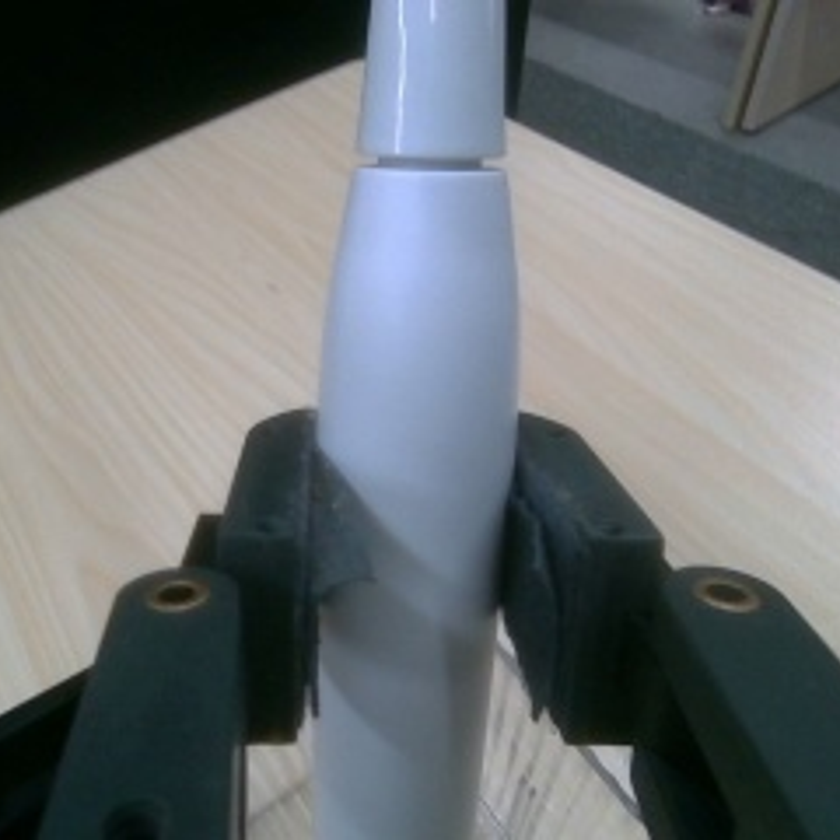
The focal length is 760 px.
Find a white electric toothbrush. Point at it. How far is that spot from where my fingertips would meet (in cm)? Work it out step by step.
Where the fingertips would meet: at (394, 464), depth ≈ 11.2 cm
White electric toothbrush: at (414, 421), depth ≈ 8.1 cm
Ahead = object depth - fingertip depth = 8.1 - 11.2 = -3.1 cm
Right of the fingertips ≈ 0.0 cm
Down from the fingertips ≈ -0.6 cm
Total distance = sqrt(ahead^2 + right^2 + down^2) = sqrt((-3.1)^2 + 0.0^2 + (-0.6)^2) = 3.2 cm
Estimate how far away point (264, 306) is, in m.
0.393
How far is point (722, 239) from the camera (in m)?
0.386
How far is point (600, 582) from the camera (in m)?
0.071
